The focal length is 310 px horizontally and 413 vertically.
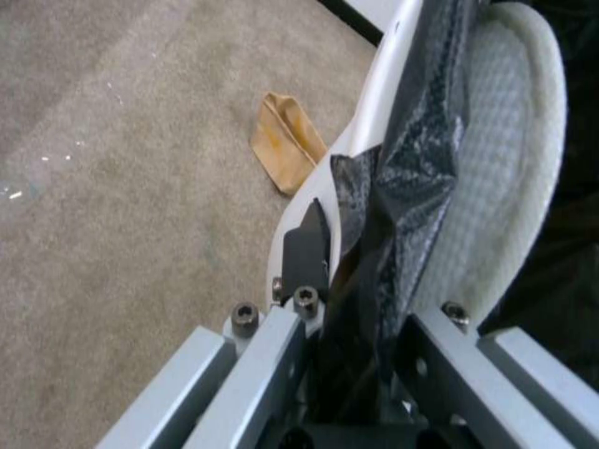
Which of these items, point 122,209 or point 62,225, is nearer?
point 62,225

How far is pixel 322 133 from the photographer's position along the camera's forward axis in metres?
0.757

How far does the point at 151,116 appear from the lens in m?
0.534

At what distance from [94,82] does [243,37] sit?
15.08 inches

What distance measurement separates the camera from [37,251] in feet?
1.198

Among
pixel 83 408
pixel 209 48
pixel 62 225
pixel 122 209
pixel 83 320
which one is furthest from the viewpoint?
pixel 209 48

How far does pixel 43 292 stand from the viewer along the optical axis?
351mm

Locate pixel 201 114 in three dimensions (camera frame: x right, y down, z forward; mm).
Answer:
(-193, -161, 591)

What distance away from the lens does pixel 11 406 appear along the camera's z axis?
0.299 m

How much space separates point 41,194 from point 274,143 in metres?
0.371

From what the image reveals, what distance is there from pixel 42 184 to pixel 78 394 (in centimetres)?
21.9

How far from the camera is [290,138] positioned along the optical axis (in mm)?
603

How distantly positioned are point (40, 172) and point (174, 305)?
0.741 ft

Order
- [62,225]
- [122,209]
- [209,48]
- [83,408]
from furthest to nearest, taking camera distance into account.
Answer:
[209,48]
[122,209]
[62,225]
[83,408]

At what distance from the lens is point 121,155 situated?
0.474m

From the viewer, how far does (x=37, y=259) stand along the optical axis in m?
0.362

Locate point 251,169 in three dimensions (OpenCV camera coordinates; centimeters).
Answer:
(-9.5, -8.1, 59.2)

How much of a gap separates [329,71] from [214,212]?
573 mm

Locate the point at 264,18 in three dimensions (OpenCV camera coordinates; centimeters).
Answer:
(-10.3, -44.6, 87.0)

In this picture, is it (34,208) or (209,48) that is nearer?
(34,208)

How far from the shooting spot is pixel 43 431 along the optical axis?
30.2cm
